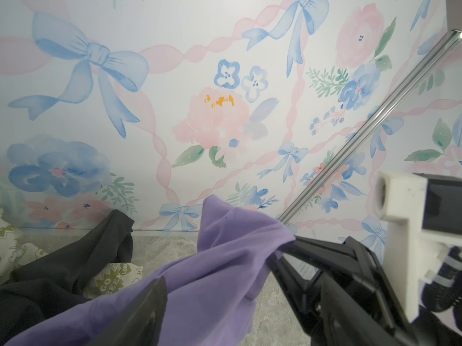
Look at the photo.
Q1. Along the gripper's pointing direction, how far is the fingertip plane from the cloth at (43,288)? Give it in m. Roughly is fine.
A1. 0.13 metres.

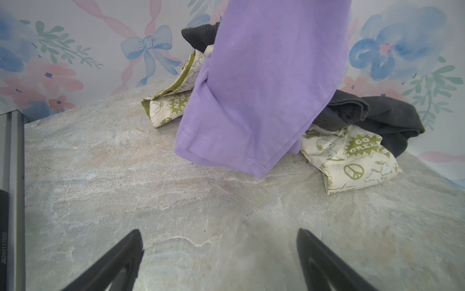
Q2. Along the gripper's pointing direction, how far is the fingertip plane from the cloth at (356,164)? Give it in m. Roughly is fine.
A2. 0.18 metres.

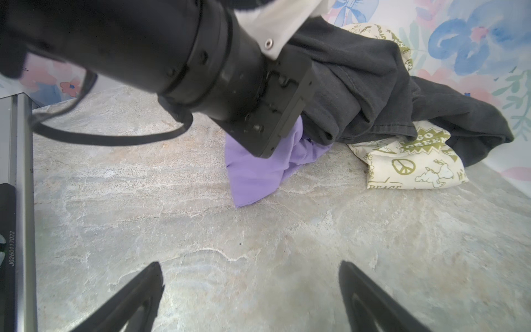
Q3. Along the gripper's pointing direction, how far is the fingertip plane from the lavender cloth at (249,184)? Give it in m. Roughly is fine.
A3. 0.16 metres.

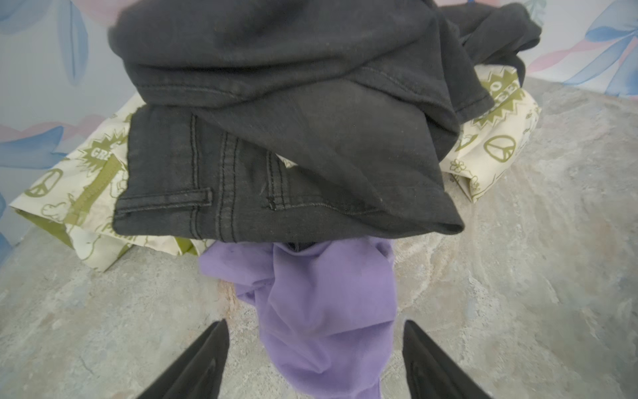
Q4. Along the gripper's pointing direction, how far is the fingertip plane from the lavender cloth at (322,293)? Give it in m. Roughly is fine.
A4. 0.05 metres.

